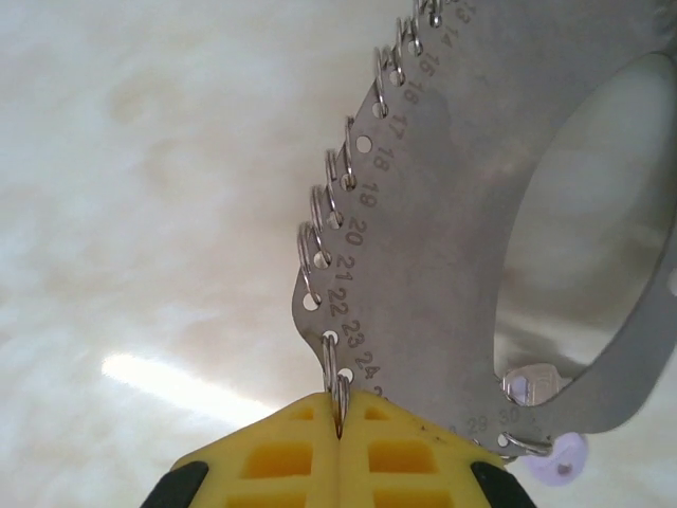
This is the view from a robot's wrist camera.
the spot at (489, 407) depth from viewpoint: 0.143 m
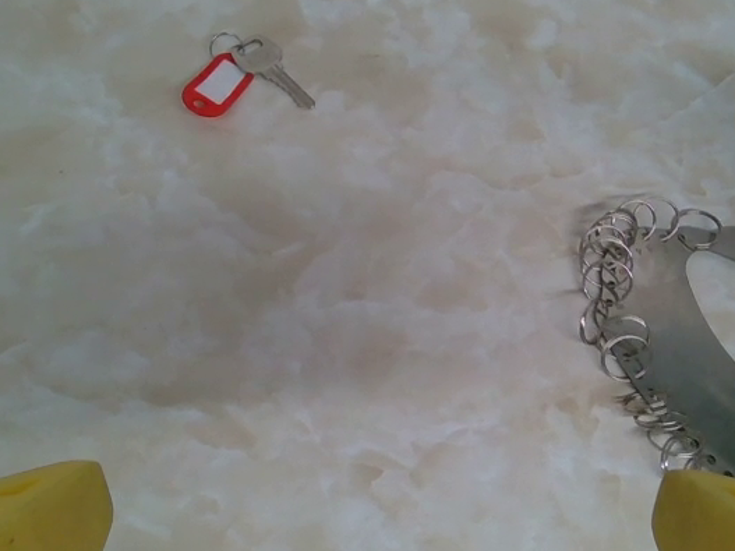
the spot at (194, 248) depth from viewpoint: 0.259 m
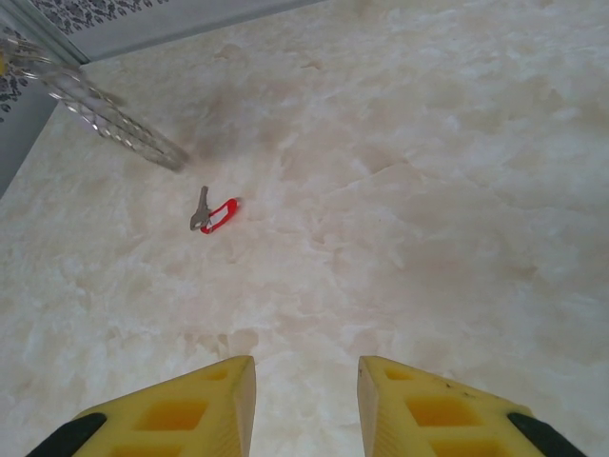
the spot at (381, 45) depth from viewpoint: 0.392 m
